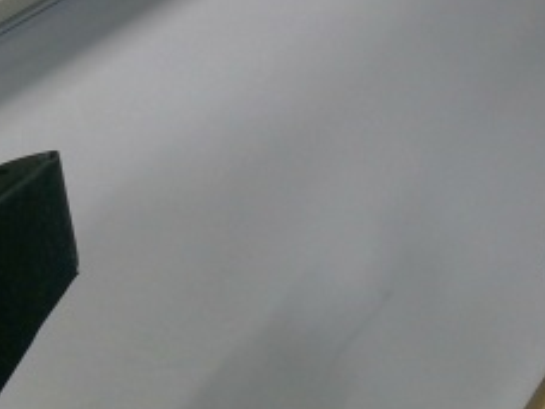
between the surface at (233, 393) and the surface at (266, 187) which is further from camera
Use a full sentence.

From the camera's viewpoint, the farther of the surface at (233, 393) and the surface at (266, 187) is the surface at (266, 187).

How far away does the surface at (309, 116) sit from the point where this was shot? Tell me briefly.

The surface at (309, 116) is at a depth of 8 in.

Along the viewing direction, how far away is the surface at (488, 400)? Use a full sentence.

The distance from the camera to the surface at (488, 400) is 5 in.

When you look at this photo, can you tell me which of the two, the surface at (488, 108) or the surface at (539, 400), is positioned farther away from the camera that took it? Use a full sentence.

As for the surface at (488, 108) and the surface at (539, 400), the farther away is the surface at (488, 108).

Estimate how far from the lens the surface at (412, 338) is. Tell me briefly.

The depth at the surface at (412, 338) is 6 in.

